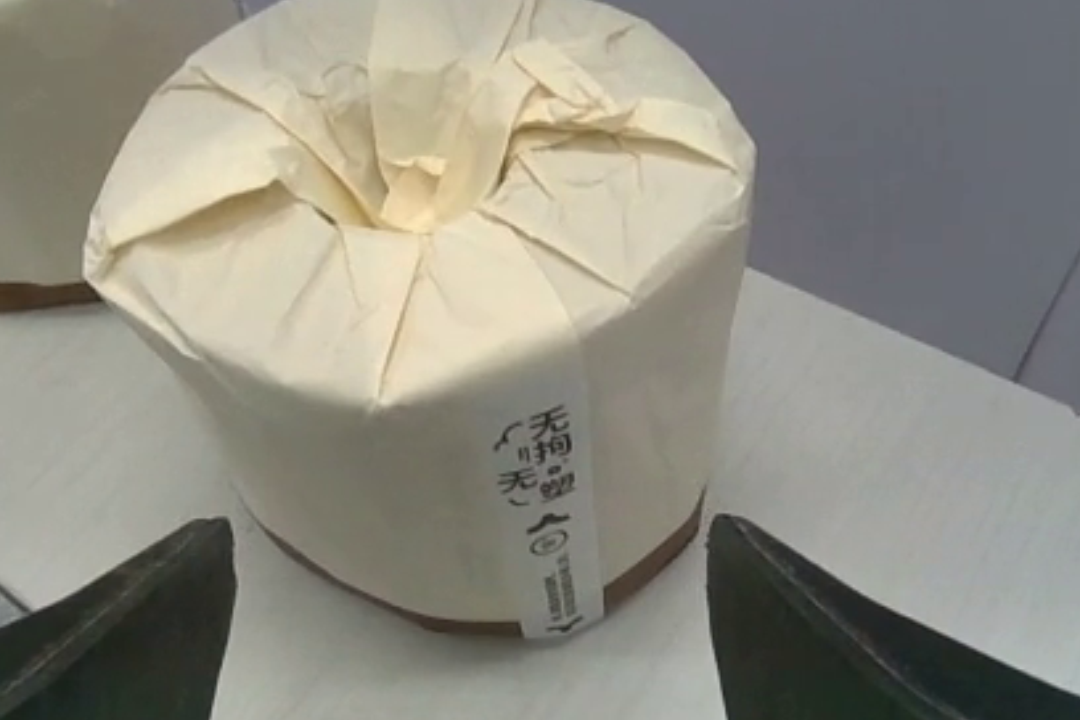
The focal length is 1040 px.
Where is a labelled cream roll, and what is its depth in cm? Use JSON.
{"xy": [419, 221], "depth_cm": 19.1}
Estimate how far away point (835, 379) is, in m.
0.28
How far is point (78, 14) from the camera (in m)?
0.24
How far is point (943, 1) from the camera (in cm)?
44.3
